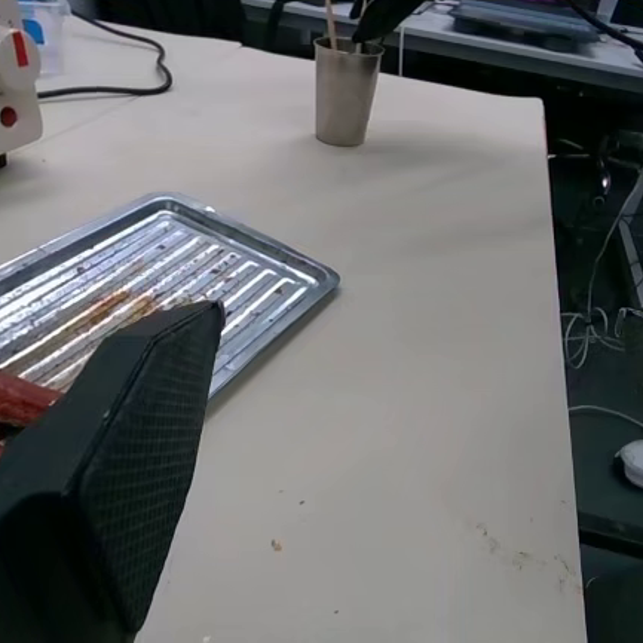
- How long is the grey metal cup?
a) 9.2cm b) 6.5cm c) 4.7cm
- a) 9.2cm
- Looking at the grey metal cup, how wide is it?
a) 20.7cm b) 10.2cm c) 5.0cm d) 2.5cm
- c) 5.0cm
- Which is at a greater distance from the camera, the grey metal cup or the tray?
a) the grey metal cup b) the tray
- a) the grey metal cup
